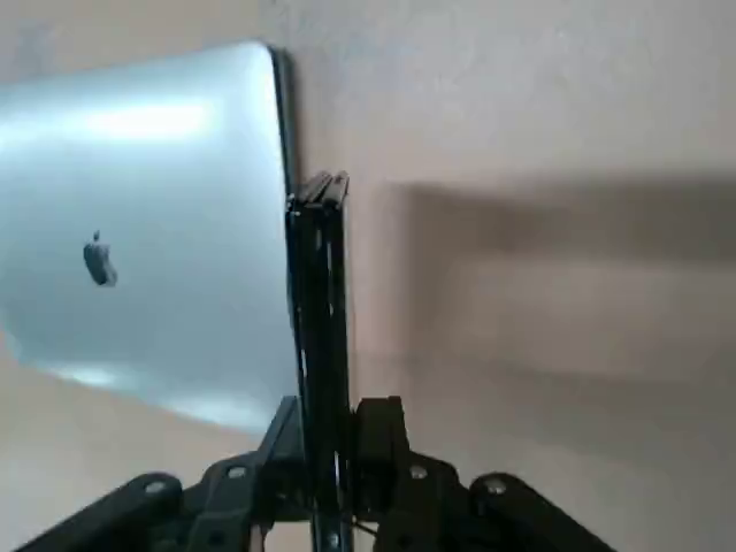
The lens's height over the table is 18 cm.
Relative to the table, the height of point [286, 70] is 0 cm.
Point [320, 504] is 11 cm above the table.
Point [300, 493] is 11 cm above the table.
